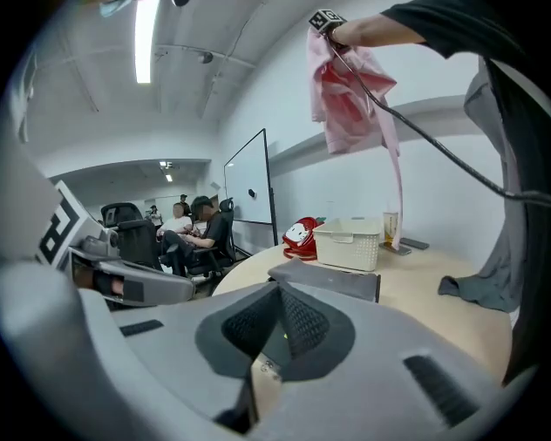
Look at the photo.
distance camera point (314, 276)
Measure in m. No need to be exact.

Approximately 0.3 metres

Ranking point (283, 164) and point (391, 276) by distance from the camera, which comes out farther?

Point (283, 164)

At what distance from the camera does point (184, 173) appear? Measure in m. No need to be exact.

Approximately 4.2 metres

